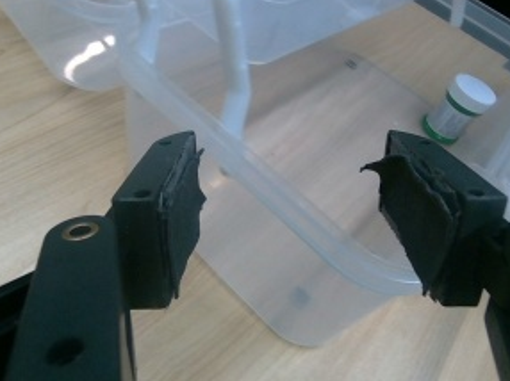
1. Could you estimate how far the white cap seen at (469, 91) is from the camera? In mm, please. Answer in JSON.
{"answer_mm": 338}
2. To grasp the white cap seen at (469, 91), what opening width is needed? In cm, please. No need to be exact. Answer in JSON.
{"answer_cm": 4}
